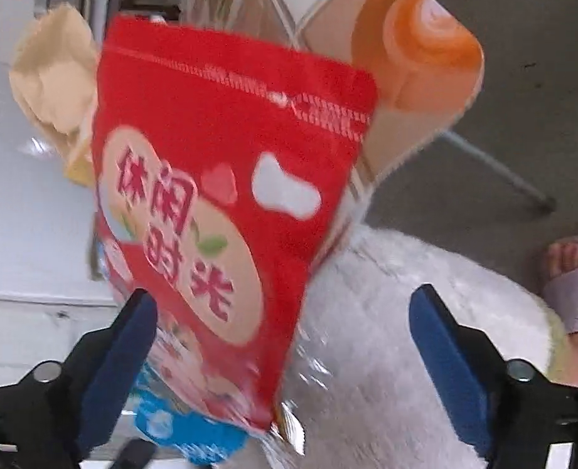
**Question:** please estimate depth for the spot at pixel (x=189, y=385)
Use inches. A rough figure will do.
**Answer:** That's 8 in.

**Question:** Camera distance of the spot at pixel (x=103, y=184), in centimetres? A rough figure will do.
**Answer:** I'd estimate 19 cm.

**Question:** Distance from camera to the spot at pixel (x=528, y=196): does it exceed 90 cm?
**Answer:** no

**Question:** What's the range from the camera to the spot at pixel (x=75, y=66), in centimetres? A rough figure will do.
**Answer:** Approximately 26 cm.

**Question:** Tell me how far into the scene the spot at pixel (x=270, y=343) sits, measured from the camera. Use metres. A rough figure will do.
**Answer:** The spot at pixel (x=270, y=343) sits about 0.14 m away.

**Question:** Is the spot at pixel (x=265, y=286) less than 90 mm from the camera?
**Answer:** no

